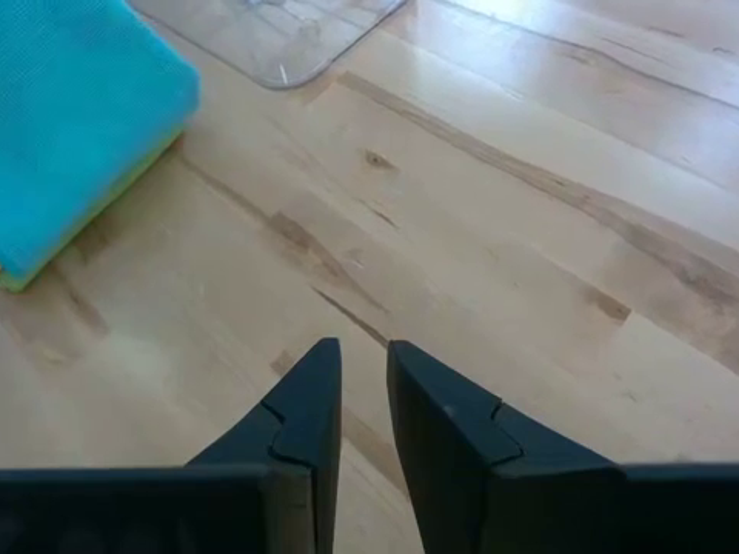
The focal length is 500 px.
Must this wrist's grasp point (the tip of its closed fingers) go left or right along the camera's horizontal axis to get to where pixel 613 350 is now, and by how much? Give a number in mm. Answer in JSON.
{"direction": "right", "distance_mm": 106}

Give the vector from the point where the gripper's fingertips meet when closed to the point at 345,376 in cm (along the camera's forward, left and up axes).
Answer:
(12.6, 1.3, -2.8)

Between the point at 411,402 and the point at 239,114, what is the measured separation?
0.285m

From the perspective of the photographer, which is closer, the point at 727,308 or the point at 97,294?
the point at 727,308

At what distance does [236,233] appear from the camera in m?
0.281

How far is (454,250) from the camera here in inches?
10.34

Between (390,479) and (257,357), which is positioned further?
(257,357)

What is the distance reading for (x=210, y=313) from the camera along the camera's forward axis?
258 millimetres

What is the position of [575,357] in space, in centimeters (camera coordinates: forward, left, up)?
(23.1, -9.1, -3.6)

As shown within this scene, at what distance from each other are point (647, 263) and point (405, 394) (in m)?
0.202

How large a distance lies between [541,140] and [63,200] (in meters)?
0.267

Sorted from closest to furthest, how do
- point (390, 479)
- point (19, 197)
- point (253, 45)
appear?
point (390, 479)
point (19, 197)
point (253, 45)

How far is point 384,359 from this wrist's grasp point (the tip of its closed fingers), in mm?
130

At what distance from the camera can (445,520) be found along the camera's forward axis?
76mm

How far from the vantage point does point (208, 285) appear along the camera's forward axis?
0.266m

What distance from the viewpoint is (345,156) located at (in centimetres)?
30.1

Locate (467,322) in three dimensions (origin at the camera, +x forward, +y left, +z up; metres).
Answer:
(0.243, -0.046, -0.022)

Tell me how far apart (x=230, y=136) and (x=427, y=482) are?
28.4 centimetres

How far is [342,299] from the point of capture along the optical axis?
25.5 cm

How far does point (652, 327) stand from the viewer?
9.24 inches

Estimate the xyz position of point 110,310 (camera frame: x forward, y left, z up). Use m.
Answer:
(0.265, 0.143, -0.018)

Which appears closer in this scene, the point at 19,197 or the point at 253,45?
the point at 19,197

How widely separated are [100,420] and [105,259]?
9.6 cm

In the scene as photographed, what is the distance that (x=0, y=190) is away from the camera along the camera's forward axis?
0.777 feet

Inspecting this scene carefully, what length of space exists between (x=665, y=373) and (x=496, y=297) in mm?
77

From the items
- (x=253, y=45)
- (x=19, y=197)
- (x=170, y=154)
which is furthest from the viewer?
(x=253, y=45)

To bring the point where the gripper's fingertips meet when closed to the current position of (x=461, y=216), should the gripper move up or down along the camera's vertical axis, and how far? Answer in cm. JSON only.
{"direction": "up", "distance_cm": 5.1}
